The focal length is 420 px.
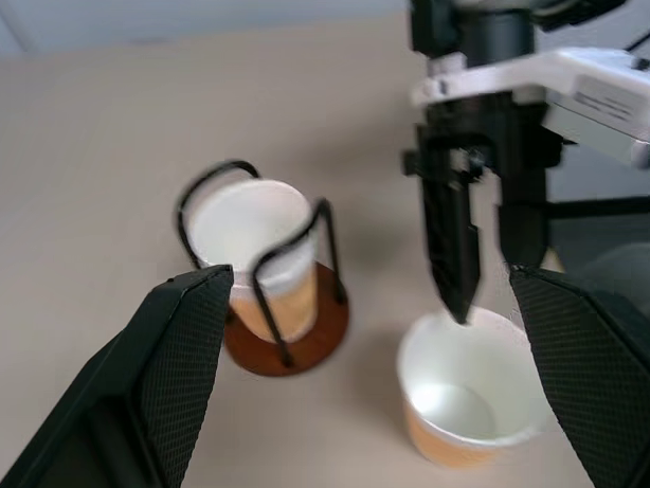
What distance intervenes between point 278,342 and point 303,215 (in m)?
0.085

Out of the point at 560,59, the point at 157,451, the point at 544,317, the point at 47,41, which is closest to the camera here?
the point at 157,451

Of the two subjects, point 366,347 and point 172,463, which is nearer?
point 172,463

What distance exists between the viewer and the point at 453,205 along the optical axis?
7.96 inches

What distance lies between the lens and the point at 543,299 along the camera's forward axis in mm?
89

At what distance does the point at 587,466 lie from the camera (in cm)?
7.3

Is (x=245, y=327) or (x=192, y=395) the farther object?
(x=245, y=327)

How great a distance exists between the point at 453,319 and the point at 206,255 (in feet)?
0.467

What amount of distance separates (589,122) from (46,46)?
1.021 meters

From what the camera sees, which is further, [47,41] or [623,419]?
[47,41]

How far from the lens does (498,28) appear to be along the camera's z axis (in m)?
0.183

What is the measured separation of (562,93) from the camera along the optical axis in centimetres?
15.5

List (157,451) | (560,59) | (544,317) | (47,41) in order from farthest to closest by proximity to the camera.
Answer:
(47,41), (560,59), (544,317), (157,451)

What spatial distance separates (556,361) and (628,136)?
96 millimetres

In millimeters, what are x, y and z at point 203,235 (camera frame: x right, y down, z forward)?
(-72, -5, 248)

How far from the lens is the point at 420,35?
0.201 metres

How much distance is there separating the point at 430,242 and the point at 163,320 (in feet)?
0.550

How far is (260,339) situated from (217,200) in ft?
0.357

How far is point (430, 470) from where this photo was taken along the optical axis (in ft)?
0.812

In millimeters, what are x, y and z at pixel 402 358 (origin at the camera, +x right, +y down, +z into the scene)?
(39, 57, 207)

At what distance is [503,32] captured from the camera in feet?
0.601

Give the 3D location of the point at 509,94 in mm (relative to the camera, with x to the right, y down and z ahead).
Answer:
(78, -63, 176)

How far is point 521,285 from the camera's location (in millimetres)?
100
